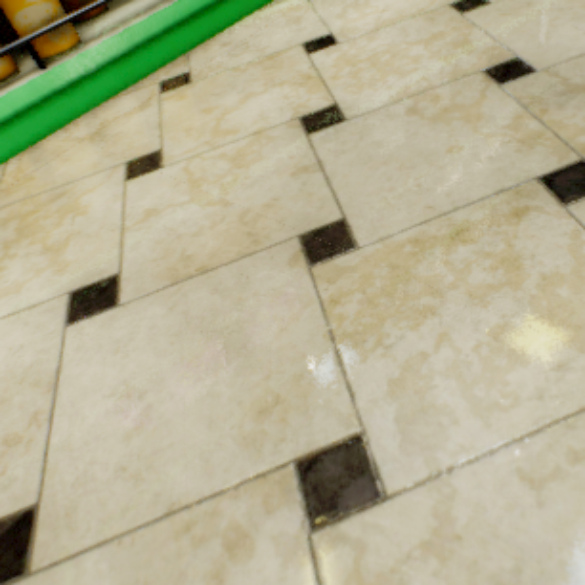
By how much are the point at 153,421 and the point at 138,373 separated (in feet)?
0.35

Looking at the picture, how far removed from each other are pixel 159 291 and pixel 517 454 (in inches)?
26.9

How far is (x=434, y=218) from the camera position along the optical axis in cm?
103

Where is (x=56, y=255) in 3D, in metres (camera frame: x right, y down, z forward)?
(-0.47, -0.09, 1.34)

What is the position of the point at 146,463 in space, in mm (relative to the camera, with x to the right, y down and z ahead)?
(-185, 221, 892)

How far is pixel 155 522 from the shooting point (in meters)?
0.82

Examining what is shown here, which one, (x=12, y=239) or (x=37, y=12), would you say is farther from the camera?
(x=37, y=12)

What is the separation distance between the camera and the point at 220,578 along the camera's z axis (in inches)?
29.3

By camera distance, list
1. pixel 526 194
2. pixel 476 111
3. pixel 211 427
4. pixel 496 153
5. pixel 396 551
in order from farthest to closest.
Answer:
pixel 476 111 > pixel 496 153 > pixel 526 194 > pixel 211 427 > pixel 396 551

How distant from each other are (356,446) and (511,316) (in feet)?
0.91

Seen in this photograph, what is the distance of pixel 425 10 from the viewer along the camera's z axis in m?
1.65

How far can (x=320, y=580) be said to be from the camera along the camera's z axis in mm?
700

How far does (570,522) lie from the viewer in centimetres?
64

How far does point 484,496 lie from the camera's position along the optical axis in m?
0.69

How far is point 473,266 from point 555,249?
0.42 ft

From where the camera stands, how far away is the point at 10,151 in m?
1.76

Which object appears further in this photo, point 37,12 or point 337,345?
point 37,12

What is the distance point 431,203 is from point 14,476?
2.47 ft

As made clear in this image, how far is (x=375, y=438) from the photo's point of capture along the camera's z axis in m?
0.79

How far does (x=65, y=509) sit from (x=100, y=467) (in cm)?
6

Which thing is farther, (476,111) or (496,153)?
(476,111)

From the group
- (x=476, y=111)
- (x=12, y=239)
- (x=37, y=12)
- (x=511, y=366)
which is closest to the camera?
(x=511, y=366)

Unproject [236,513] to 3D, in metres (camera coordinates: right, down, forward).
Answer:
(-0.06, 0.26, 0.79)
